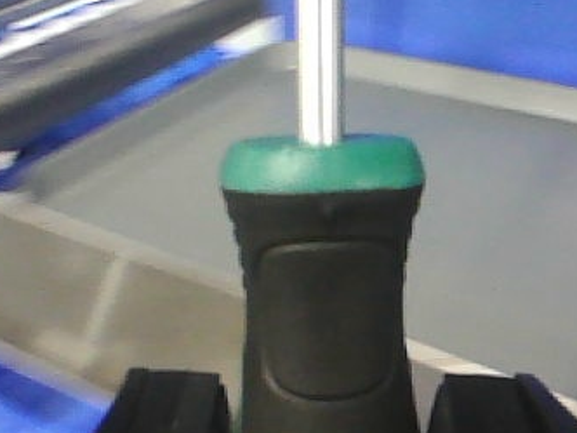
Please compute the straight-line distance between point [70, 70] and point [7, 199].
A) 10.8 centimeters
B) 16.7 centimeters
-> B
Would you say point [433, 373] lies more than 10 centimeters from where the camera is?
A) No
B) Yes
-> B
Find the real distance, not the image one, between point [2, 249] and point [336, 119].
A) 13.0 centimeters
B) 20.3 centimeters
C) 31.5 centimeters
D) 49.0 centimeters
-> C
From the viewpoint of this shot, is point [336, 119] under 23 centimeters away?
A) Yes
B) No
-> A
